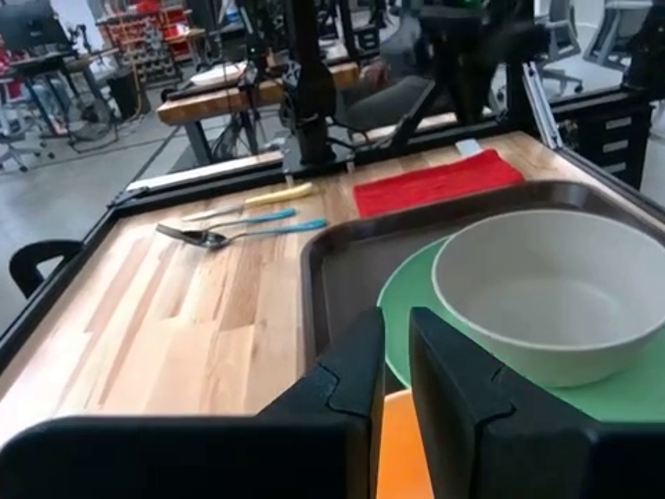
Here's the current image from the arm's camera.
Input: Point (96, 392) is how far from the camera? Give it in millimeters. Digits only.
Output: 438
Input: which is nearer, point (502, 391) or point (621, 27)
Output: point (502, 391)
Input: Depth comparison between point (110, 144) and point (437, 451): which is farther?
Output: point (110, 144)
